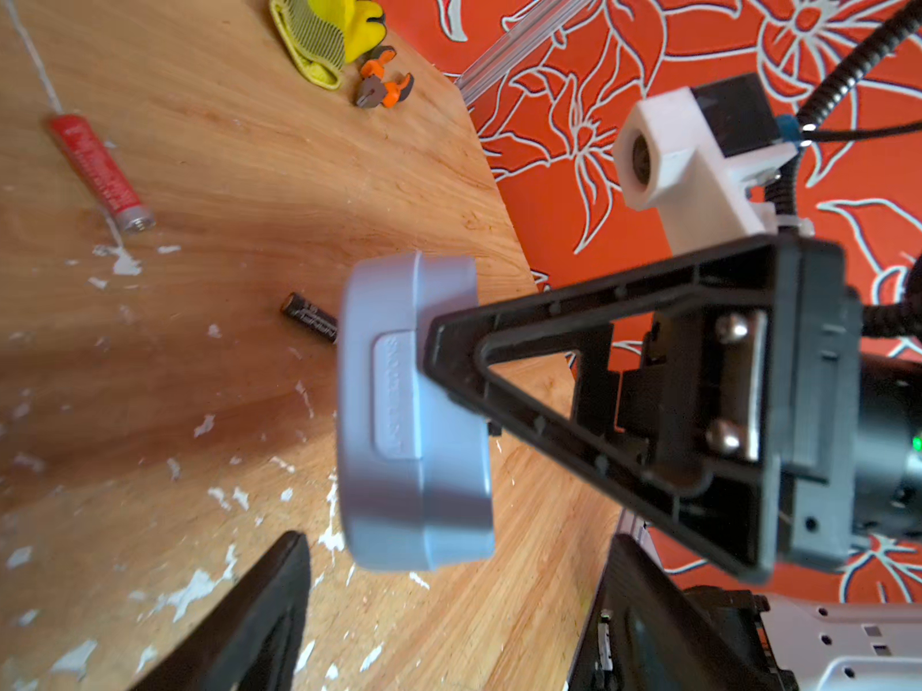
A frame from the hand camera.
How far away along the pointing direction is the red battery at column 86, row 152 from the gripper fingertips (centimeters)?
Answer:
Still 11.9 centimeters.
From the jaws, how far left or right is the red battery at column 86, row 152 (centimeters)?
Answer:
Around 16.3 centimeters left.
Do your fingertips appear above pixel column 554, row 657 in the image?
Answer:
Yes.
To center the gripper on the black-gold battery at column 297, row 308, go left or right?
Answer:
Left, as far as I can tell.
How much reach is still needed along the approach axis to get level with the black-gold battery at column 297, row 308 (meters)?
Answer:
0.146 meters more.
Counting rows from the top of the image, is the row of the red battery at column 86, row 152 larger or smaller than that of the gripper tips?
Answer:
The row number is smaller for the red battery at column 86, row 152.
